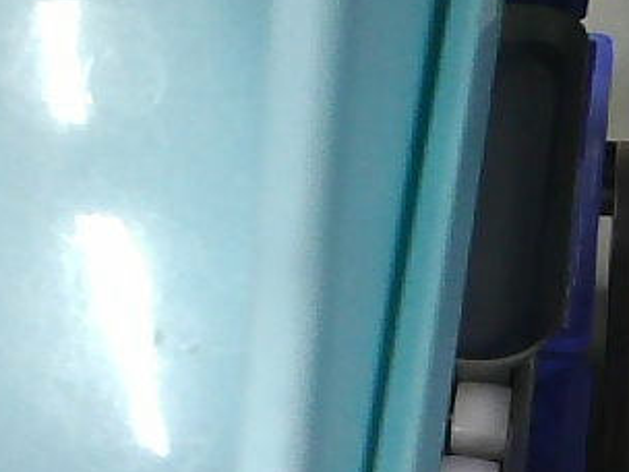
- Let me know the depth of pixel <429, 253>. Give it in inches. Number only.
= 4.0
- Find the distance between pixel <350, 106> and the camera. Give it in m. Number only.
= 0.078
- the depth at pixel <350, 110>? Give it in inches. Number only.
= 3.1
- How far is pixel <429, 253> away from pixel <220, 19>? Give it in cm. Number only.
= 9.3
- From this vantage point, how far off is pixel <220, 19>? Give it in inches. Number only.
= 7.2
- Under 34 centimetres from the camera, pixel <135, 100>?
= yes
